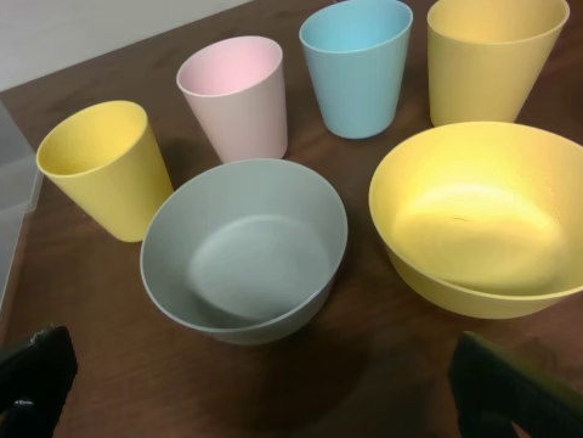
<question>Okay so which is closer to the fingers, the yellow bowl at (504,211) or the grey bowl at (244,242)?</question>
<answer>The grey bowl</answer>
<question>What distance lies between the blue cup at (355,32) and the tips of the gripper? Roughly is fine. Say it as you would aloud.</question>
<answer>Two hundred eighty-three millimetres</answer>
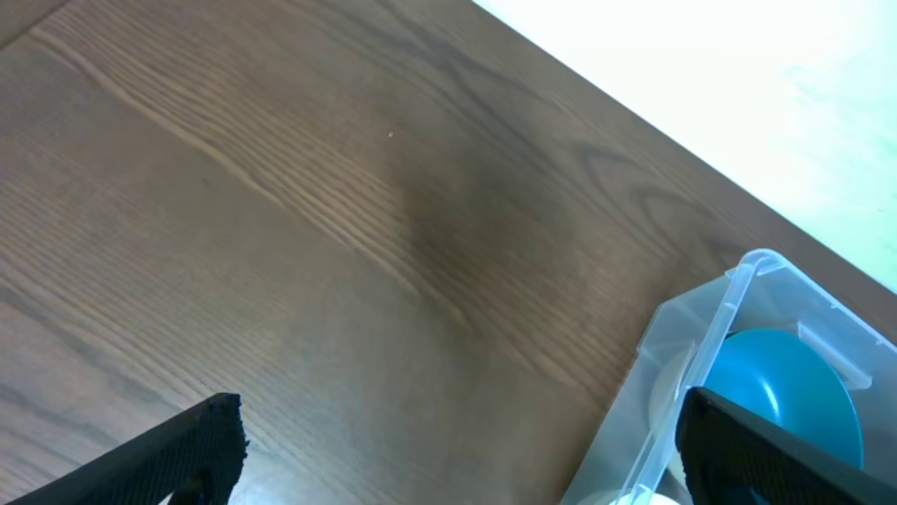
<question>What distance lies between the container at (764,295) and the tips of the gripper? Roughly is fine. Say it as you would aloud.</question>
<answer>Four hundred twenty-one millimetres</answer>
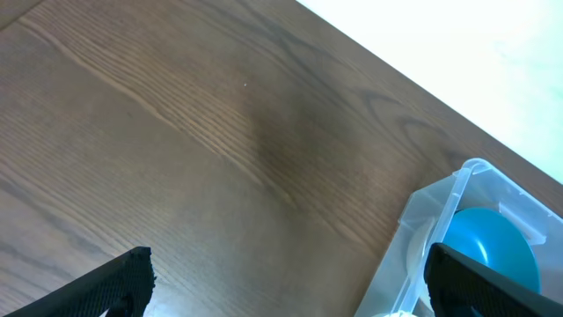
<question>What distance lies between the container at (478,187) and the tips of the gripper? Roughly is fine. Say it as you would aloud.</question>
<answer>Four hundred twenty-four millimetres</answer>
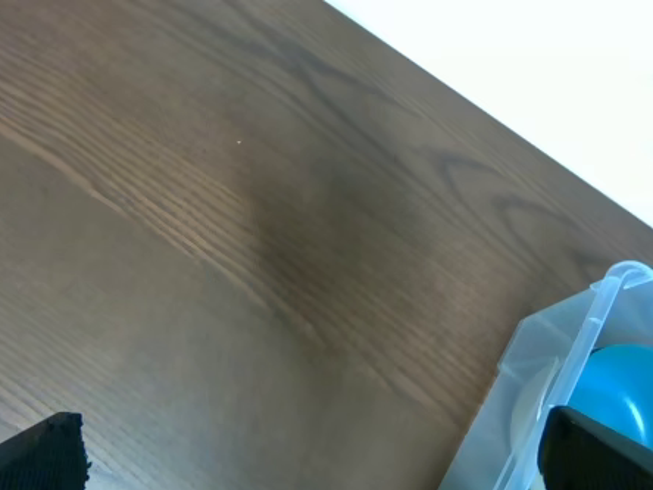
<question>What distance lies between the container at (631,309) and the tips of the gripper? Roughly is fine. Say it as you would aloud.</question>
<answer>Four hundred twenty-one millimetres</answer>
